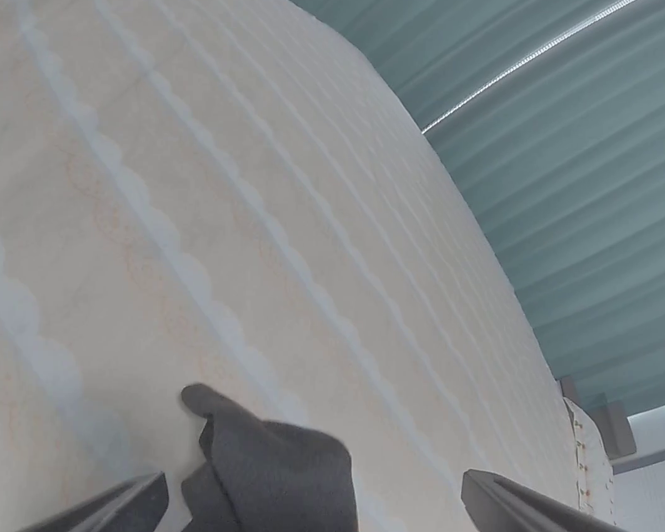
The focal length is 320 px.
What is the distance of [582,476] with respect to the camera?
2.480 feet

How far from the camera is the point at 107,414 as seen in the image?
0.095 m

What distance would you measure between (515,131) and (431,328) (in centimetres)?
116.5

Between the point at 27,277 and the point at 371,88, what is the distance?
829 mm

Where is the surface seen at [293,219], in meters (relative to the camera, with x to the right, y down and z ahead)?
(-0.029, -0.034, 0.240)

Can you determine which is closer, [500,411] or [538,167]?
[500,411]

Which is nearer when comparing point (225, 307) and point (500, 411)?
point (225, 307)

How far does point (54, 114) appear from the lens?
13.2cm

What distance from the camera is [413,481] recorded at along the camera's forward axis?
0.652ft

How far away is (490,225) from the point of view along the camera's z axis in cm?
129.9

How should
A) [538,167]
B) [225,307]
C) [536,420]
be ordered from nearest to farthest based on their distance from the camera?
[225,307]
[536,420]
[538,167]

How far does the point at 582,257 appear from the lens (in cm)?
115.9

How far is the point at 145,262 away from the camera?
0.452 feet

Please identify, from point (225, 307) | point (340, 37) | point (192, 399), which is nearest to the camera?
point (192, 399)

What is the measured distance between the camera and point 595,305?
1.183m

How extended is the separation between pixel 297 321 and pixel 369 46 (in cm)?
144.6

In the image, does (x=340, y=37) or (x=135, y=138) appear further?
(x=340, y=37)

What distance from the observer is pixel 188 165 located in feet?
0.615

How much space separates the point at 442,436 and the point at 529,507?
0.227 metres

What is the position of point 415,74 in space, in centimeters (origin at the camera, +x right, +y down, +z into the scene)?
(33.6, -78.2, 122.9)

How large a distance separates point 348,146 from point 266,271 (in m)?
0.271

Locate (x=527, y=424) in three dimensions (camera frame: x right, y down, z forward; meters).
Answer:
(0.371, 0.280, 0.507)

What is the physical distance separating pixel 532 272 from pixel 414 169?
3.119 feet
